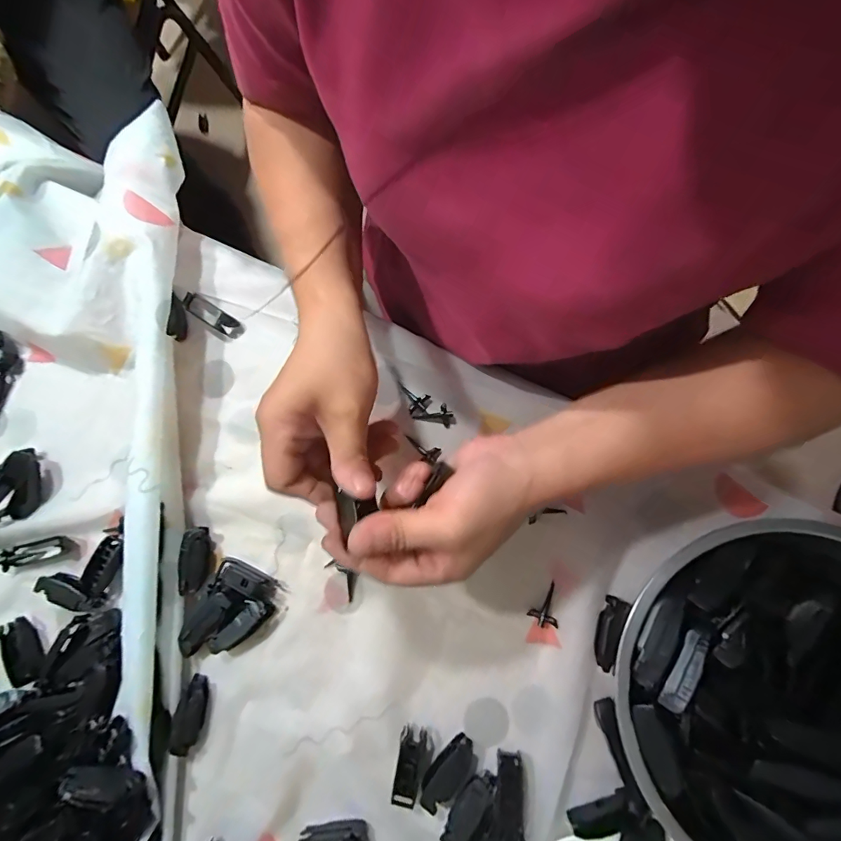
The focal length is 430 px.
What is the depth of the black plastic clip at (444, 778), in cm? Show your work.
Endpoints: (472, 741), (423, 808)
Physical size ≈ 5.7 cm
Size in pixels = √((472 - 423)² + (808 - 741)²) = 83 px
Distance = focal length × physical size / size in pixels = 430 × 5.7 / 83 = 29.5 cm
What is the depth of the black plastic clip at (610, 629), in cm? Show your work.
Endpoints: (620, 598), (599, 666)
Physical size ≈ 4.9 cm
Size in pixels = √((620 - 599)² + (666 - 598)²) = 71 px
Distance = focal length × physical size / size in pixels = 430 × 4.9 / 71 = 29.7 cm
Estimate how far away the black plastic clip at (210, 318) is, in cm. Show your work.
Endpoints: (183, 297), (240, 336)
Physical size ≈ 5.9 cm
Size in pixels = √((240 - 183)² + (336 - 297)²) = 69 px
Distance = focal length × physical size / size in pixels = 430 × 5.9 / 69 = 36.8 cm
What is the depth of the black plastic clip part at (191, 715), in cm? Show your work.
Endpoints: (202, 674), (176, 756)
Physical size ≈ 6.3 cm
Size in pixels = √((202 - 176)² + (756 - 674)²) = 86 px
Distance = focal length × physical size / size in pixels = 430 × 6.3 / 86 = 31.5 cm
